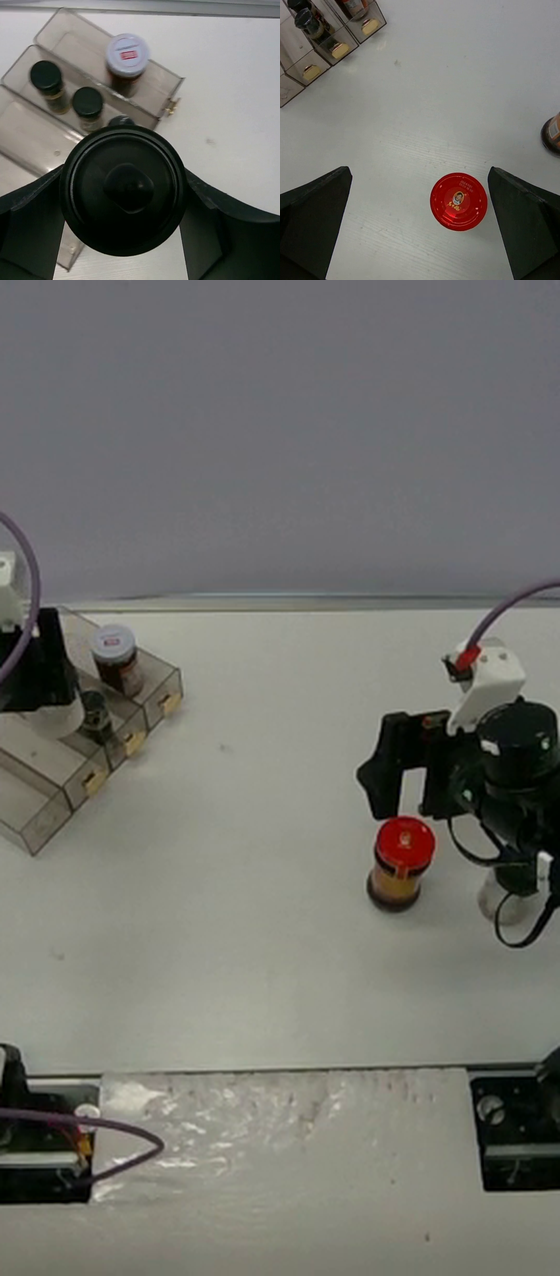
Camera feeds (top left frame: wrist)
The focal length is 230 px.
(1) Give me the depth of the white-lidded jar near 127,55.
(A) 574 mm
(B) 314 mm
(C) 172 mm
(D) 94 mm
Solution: B
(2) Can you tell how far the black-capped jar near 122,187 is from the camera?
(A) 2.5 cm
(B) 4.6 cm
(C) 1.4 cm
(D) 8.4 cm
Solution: D
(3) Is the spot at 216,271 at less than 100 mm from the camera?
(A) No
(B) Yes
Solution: B
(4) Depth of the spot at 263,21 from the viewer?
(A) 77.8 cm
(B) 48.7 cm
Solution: B
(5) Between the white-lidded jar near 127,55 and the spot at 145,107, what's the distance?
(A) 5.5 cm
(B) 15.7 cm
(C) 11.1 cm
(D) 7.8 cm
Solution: C
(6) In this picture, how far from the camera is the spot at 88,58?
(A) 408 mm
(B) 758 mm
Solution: A
